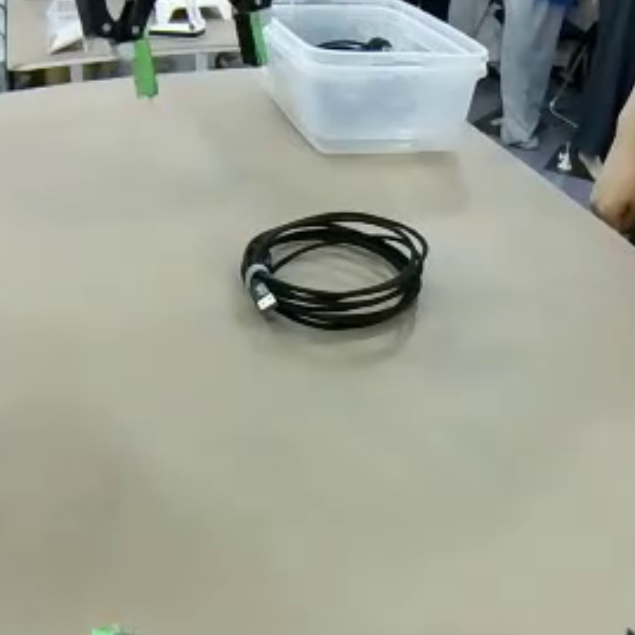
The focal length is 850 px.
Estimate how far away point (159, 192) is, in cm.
77.8
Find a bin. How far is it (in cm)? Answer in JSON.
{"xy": [376, 71], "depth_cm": 80.7}
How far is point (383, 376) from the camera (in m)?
0.57
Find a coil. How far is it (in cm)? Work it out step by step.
Location: (336, 267)
Endpoints: (239, 272), (423, 272)
Size in the image = 423 - 239 = 184 px
Physical size: about 13.9 cm
Distance from the camera = focal length * physical size / size in the image = 850 * 13.9 / 184 = 64.2 cm
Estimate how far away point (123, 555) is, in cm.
43.1
